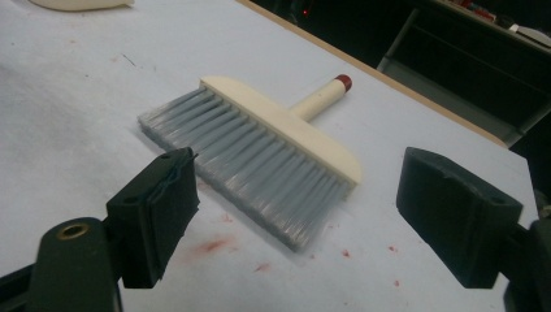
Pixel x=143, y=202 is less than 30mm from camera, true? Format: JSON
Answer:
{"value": false}
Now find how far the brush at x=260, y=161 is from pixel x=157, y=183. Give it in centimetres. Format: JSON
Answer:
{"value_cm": 13.2}
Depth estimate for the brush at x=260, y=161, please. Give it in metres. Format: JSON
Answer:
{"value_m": 0.205}
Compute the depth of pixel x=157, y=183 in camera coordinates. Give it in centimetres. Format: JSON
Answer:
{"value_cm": 7.4}
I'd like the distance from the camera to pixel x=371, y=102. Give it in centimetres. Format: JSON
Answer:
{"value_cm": 36.8}
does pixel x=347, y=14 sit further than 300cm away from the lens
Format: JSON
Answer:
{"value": false}
